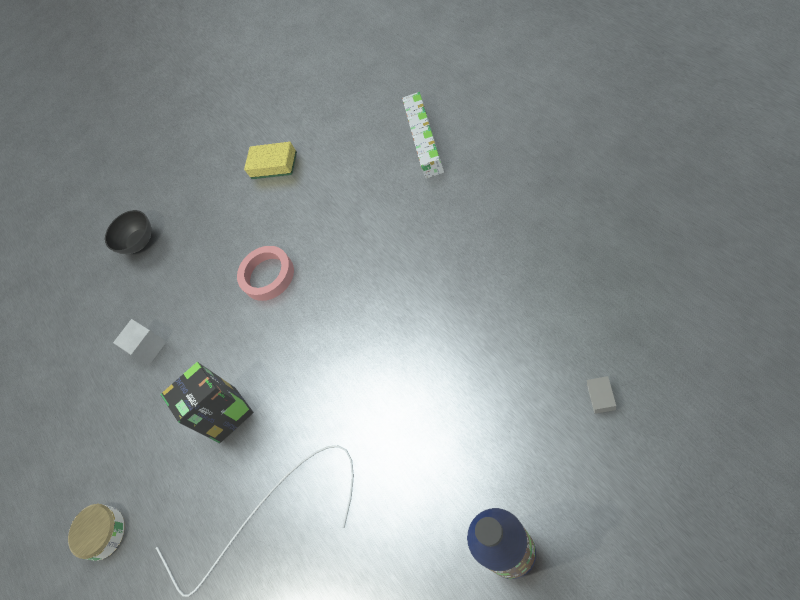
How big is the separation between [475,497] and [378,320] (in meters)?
0.34

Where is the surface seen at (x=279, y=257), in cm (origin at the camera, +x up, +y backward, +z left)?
(7.9, -119.8, 22.5)

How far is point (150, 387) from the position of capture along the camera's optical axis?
1173mm

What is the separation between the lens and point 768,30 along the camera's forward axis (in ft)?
3.80

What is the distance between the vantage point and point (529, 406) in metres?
0.96

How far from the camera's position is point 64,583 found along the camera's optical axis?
1.04 m

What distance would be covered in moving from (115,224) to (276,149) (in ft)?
1.24

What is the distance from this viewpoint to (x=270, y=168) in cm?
130.5

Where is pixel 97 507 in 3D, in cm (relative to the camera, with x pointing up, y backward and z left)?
(-34.0, -104.9, 49.6)

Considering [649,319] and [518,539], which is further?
[649,319]

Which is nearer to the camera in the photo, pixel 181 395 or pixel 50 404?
pixel 181 395

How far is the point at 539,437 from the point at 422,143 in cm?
58.7

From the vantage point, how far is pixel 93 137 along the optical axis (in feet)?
5.12

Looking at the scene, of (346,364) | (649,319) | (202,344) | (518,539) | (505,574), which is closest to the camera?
(518,539)

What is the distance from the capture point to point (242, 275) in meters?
1.20

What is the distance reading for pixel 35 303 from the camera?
4.444 feet

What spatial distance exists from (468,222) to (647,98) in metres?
0.40
